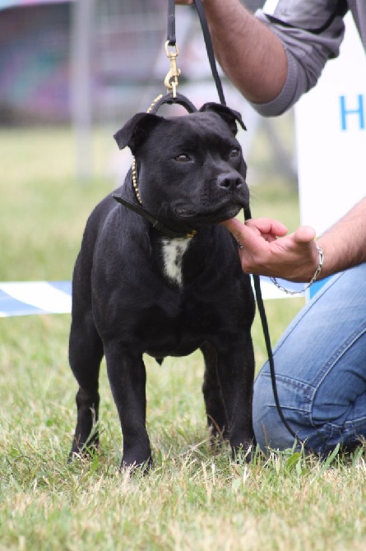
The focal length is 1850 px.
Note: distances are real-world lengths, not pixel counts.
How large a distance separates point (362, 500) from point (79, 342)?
5.49ft

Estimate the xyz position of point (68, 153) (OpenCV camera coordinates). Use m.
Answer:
(-2.22, -2.37, 36.03)

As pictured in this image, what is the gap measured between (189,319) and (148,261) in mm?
212

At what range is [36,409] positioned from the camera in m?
7.24

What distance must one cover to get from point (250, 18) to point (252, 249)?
1612mm

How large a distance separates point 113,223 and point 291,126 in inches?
899

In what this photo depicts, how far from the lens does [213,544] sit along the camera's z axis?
4043 mm

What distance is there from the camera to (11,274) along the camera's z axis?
12.5m

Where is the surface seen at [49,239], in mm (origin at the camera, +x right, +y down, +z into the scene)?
(-1129, -303, 15711)

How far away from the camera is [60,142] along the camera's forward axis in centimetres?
4119

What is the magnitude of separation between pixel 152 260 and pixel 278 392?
3.51 ft

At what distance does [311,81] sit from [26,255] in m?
7.28

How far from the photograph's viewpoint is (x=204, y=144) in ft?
16.6

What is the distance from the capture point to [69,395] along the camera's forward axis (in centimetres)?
784

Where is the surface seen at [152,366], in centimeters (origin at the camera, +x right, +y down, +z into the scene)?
(-14, 43, 872)

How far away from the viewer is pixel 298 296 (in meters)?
10.9

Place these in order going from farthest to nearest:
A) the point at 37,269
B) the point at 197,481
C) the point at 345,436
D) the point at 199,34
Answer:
1. the point at 199,34
2. the point at 37,269
3. the point at 345,436
4. the point at 197,481

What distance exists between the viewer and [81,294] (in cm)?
604

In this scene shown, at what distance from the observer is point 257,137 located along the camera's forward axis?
29609 millimetres

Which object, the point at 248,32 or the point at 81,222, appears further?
the point at 81,222

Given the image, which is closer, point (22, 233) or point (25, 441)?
point (25, 441)

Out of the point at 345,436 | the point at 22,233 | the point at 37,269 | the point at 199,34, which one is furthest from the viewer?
the point at 199,34

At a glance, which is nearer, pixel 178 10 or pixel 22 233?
pixel 22 233
